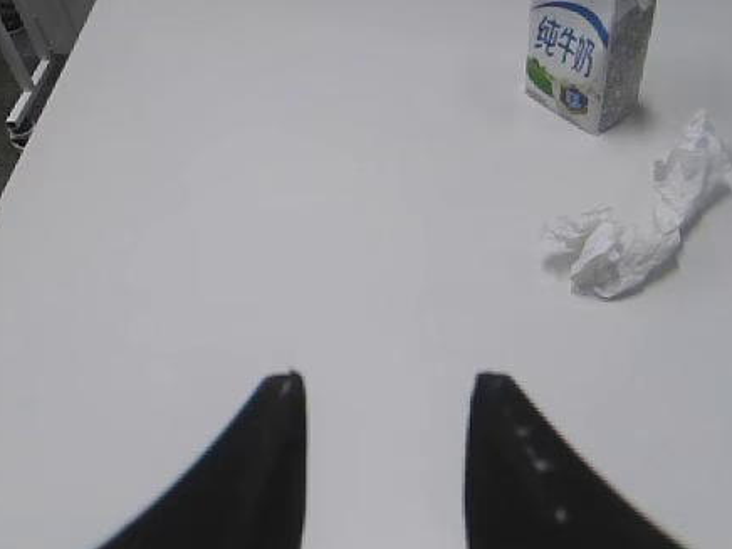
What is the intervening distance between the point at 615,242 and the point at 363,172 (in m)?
0.16

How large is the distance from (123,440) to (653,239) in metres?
0.28

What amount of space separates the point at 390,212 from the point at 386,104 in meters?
0.10

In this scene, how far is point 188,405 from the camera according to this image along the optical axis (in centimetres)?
40.4

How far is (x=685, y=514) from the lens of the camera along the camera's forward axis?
0.35m

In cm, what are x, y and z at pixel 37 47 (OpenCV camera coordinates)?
(-60.8, -42.0, 151.2)

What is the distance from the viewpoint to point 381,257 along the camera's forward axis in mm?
454

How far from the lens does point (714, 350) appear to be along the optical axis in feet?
1.31

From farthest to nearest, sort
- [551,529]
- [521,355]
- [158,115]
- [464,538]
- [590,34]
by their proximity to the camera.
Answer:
[158,115]
[590,34]
[521,355]
[464,538]
[551,529]

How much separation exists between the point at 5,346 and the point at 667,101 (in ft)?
1.36

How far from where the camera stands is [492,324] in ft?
1.37

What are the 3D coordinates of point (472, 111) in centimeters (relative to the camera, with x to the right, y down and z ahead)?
(6.9, -10.5, 52.7)

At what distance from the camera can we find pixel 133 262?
0.47m

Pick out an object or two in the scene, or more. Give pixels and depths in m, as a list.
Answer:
- milk carton (595,29): 0.457 m
- long wad (643,220): 0.456 m

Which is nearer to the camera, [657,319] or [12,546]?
[12,546]

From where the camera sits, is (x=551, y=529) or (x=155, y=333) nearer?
(x=551, y=529)

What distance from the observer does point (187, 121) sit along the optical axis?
0.55 metres

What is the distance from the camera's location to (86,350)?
0.43 metres
